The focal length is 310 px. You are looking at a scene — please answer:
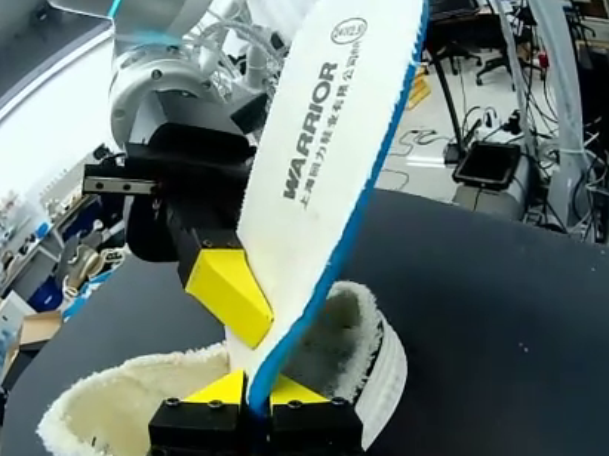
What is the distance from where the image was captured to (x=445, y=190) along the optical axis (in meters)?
1.492

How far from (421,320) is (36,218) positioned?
489.2 cm

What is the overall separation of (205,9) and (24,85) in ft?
15.152

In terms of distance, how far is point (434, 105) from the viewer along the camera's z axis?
7.474 ft

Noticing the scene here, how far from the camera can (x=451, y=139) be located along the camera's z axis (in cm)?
180.3

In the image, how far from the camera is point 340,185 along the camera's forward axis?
9.8cm

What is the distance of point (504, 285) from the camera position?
17.3cm

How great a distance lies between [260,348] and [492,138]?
1212 millimetres

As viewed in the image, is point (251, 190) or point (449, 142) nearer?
point (251, 190)

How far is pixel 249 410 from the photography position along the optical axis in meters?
0.098

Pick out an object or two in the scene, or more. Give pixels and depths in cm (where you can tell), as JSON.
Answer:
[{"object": "insole", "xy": [328, 148], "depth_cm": 10.4}, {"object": "shoe", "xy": [129, 409]}]

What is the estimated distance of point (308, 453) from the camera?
0.070m

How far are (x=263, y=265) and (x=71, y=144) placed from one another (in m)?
4.843

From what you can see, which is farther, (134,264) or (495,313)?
(134,264)

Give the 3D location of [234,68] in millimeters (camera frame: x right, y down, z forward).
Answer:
(-412, -1046, 1816)

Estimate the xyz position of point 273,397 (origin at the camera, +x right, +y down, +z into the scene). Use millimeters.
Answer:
(-9, 58, 95)

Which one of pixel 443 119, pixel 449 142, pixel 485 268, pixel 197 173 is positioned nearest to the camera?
pixel 197 173

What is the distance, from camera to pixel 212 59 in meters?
1.164
